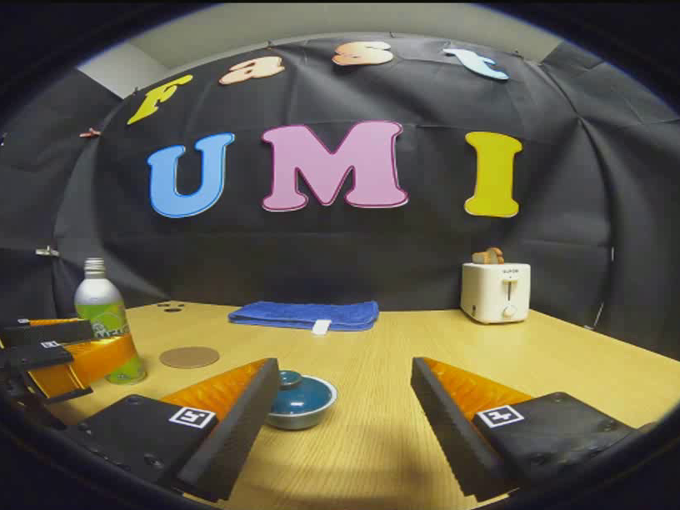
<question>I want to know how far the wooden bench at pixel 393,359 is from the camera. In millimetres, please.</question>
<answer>378 mm.</answer>
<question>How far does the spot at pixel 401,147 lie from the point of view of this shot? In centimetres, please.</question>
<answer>Estimated at 62.5 cm.</answer>
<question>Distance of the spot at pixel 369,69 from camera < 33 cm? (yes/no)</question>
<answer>No.</answer>
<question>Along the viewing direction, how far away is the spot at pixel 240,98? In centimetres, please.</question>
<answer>Around 63.9 cm.</answer>
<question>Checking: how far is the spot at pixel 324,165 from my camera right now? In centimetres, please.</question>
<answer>Maybe 65.0 cm.</answer>
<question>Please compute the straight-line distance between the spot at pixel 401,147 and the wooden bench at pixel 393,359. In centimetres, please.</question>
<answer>approx 56.3 cm</answer>
